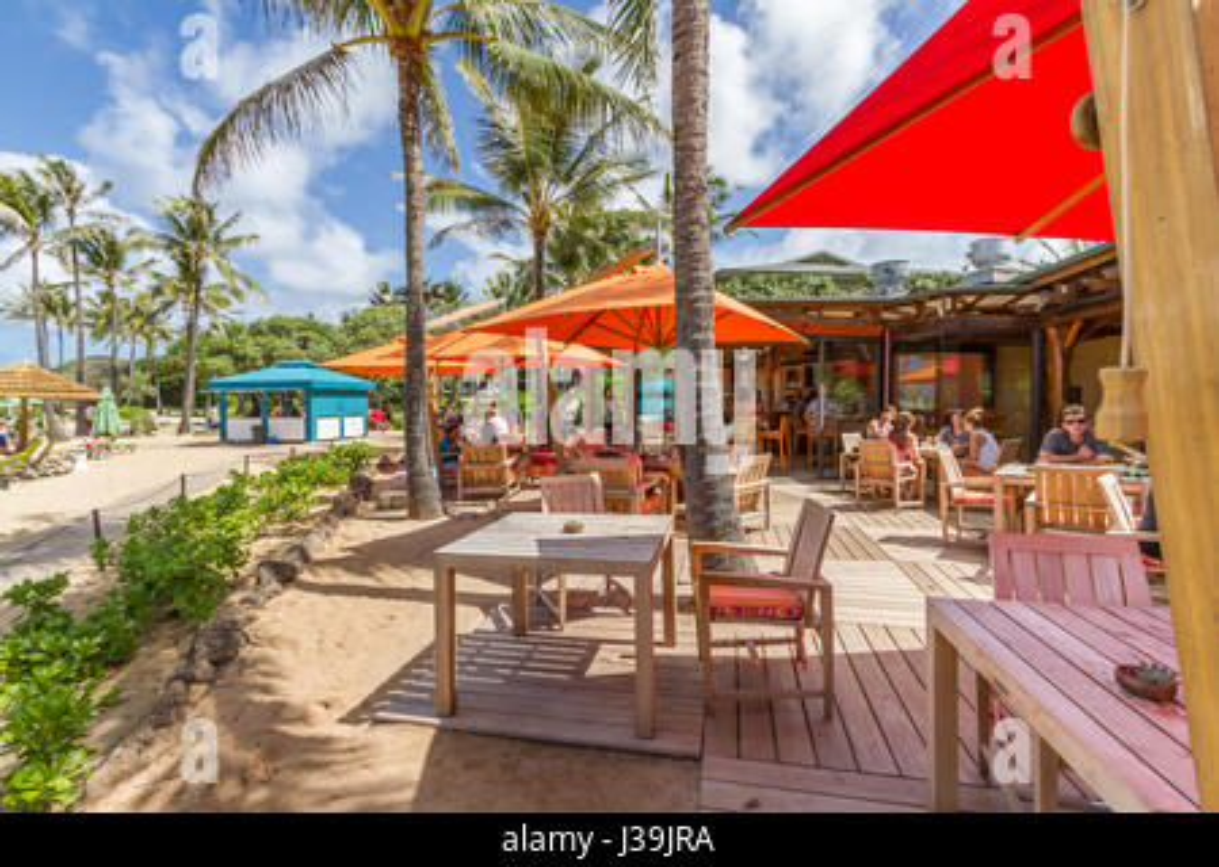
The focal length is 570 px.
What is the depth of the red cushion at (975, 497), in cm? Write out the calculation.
Endpoints: (952, 496), (994, 499)
True size ~ 40.4 cm
Size in the image = sqrt((994 - 952)**2 + (499 - 496)**2) = 42 px
Distance = focal length * true size / size in the image = 570 * 40.4 / 42 = 548.3 cm
